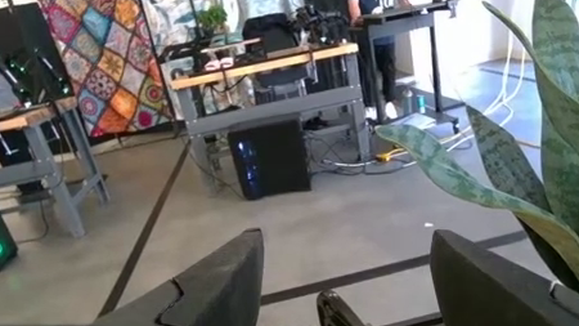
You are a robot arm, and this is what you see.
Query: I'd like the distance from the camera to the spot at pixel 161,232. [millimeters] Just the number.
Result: 2834
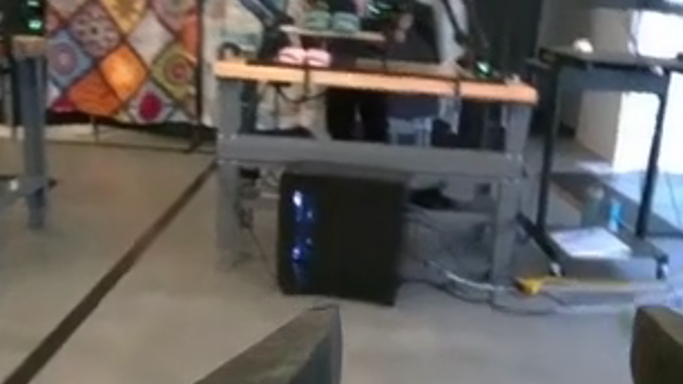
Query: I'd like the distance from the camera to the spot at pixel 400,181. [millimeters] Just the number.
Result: 2793
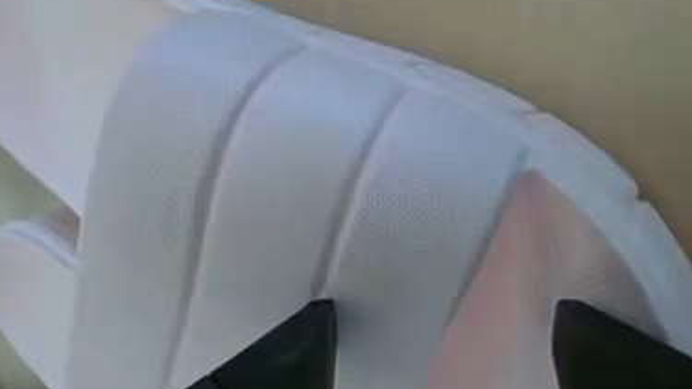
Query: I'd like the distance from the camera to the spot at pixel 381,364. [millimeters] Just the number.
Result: 115
